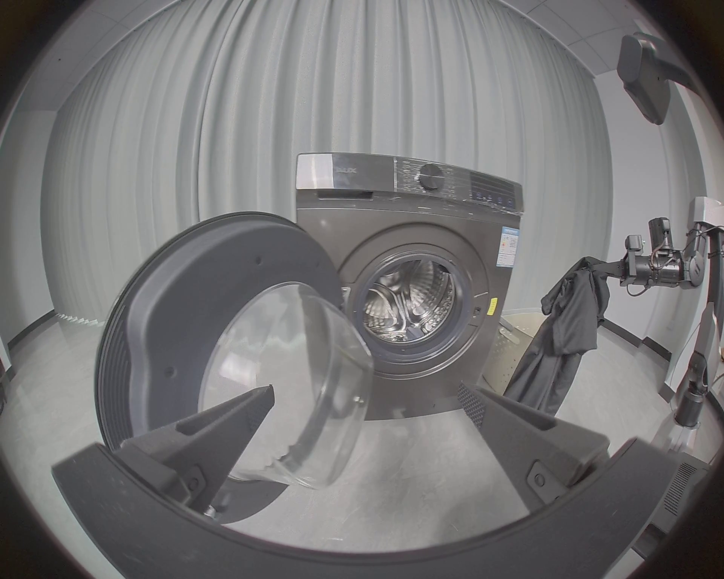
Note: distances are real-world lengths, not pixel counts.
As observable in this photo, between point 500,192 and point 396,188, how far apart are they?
285mm

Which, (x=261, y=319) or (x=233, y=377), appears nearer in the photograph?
(x=233, y=377)

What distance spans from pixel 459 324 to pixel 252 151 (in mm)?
1129

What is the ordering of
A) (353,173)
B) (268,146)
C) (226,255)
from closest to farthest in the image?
(226,255)
(353,173)
(268,146)

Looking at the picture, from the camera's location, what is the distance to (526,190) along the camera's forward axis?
928mm

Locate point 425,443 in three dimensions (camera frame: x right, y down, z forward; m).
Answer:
(0.224, 0.546, 0.559)

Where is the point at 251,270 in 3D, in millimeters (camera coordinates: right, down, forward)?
(-109, -18, 178)

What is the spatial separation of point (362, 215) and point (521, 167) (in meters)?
1.223

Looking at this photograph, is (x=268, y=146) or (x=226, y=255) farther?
(x=268, y=146)

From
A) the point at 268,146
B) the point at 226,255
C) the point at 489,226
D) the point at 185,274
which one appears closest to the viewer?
the point at 185,274

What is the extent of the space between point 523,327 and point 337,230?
106.8 cm

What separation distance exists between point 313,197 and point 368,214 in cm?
12.5

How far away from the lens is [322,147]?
78.6cm

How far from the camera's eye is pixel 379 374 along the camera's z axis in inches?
22.36

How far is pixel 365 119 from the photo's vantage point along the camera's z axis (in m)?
0.757

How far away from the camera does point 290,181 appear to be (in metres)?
0.847

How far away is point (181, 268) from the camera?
11.2cm

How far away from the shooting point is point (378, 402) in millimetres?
608

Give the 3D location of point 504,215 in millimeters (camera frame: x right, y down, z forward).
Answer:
(377, -196, 427)

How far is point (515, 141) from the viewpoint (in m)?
0.801

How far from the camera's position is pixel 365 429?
0.625 metres

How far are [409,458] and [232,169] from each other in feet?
4.605

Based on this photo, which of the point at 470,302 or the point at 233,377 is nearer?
the point at 233,377
